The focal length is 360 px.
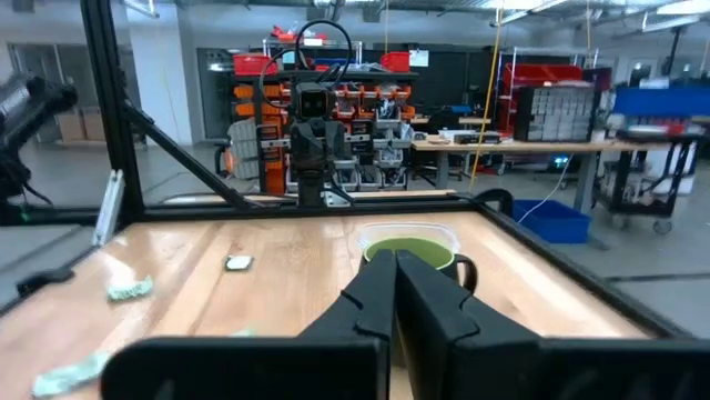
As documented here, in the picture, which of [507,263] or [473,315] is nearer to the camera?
[473,315]

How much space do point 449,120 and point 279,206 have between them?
12.056ft

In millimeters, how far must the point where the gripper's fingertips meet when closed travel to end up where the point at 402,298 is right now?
21

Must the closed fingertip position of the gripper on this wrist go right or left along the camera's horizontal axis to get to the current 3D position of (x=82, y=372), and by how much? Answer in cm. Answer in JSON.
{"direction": "left", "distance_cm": 26.2}

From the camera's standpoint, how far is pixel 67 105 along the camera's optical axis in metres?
0.785

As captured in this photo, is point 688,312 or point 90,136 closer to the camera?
point 688,312

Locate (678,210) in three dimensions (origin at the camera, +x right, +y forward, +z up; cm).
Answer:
(297.2, 328.6, -8.0)

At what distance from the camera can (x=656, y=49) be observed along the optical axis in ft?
14.147

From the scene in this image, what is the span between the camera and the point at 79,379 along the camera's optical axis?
0.322 metres

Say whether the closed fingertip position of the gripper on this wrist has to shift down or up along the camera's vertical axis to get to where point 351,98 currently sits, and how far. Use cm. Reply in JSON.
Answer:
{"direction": "up", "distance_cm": 66.8}

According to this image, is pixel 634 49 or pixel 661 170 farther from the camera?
pixel 634 49

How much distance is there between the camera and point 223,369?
0.036 meters

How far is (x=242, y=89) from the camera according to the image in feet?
8.253

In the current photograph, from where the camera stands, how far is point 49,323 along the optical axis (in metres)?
0.405

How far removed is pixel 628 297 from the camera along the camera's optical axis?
0.425 metres

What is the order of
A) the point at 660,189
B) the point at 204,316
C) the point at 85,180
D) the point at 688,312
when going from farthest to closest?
the point at 85,180 → the point at 660,189 → the point at 688,312 → the point at 204,316

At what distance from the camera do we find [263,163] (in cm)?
260.5

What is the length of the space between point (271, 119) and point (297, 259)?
2.107 metres

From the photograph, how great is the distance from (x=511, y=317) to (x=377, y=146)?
1.897m

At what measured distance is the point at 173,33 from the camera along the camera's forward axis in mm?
4771

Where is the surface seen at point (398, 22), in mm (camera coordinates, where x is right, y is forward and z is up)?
(573, 4775, 2380)

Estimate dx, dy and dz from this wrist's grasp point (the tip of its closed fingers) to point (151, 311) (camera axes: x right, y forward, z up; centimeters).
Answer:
(-25.5, 31.8, -11.2)

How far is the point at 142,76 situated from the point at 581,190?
17.389 ft

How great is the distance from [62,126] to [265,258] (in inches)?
218.29

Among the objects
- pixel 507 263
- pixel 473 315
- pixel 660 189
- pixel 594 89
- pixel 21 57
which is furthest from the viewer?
pixel 21 57

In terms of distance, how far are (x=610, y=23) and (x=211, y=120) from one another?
5458 mm

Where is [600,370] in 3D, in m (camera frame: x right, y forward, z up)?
(0.024, 0.035, -0.017)
